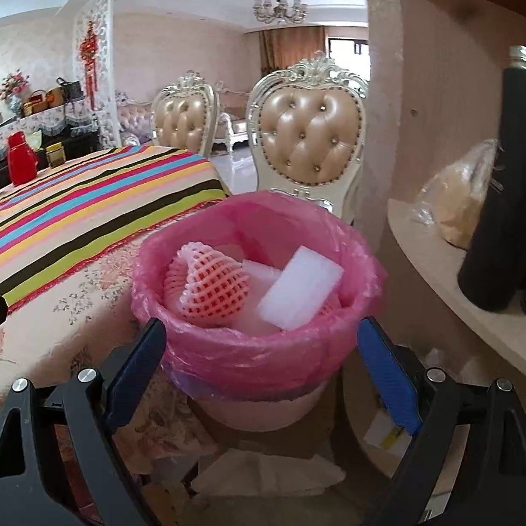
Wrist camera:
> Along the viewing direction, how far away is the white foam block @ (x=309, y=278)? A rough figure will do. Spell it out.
Twenty-five centimetres
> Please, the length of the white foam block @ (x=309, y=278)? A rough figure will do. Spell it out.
Eight centimetres
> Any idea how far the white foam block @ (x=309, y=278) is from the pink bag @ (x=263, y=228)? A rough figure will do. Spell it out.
Twelve centimetres
